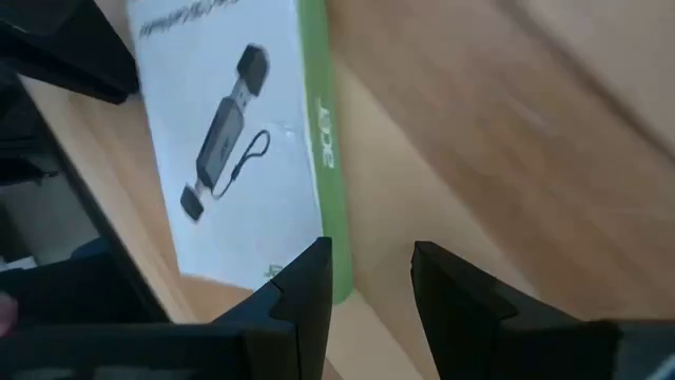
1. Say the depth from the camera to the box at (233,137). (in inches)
5.0 in
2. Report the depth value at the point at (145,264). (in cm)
20.6 cm
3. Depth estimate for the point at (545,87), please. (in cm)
8.4 cm
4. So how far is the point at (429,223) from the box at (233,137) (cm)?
7.7 cm
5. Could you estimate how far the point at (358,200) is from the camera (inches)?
4.7 in
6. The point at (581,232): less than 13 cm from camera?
Yep
